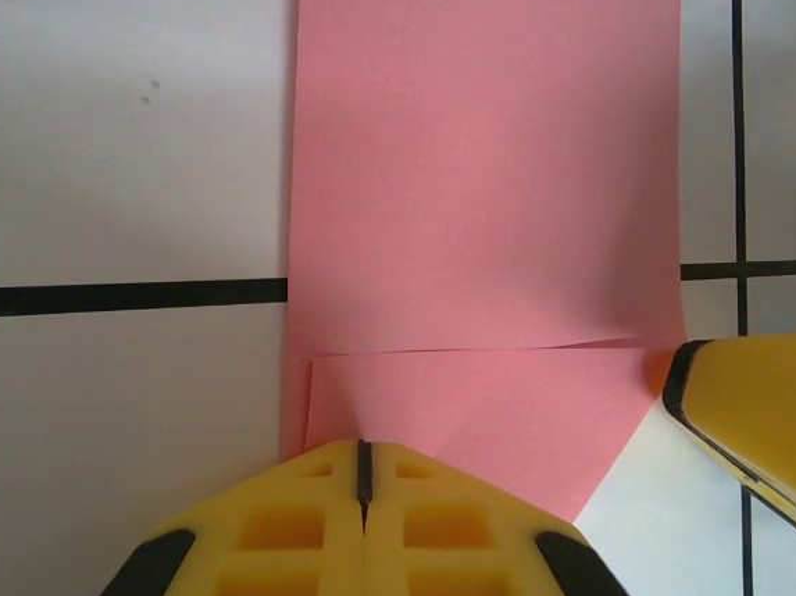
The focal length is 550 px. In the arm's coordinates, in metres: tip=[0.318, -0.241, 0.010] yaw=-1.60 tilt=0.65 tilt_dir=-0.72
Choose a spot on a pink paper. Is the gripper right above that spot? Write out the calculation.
Pink paper: pixel (536, 423)
Where the gripper would land: (357, 464)
Error right in the picture: about 0.040 m
Error up in the picture: about 0.003 m
Picture right, in the arm's axes = (cos(yaw), sin(yaw)) = (cos(-1.60), sin(-1.60)) = (-0.029, -1.000)
Picture up, in the arm's axes = (-sin(yaw), cos(yaw)) = (1.000, -0.029)
Move = error right * picture right + error up * picture up = 0.040 * (-0.029, -1.000) + 0.003 * (1.000, -0.029) = (0.002, -0.040) m
Target = tip + move = (0.318, -0.241) + (0.002, -0.040) = (0.320, -0.281) m
Length of the move = sqrt(0.002^2 + (-0.040)^2) = 0.040 m
Lined up (within 0.02 m)? 0.040 >= 0.02, so no
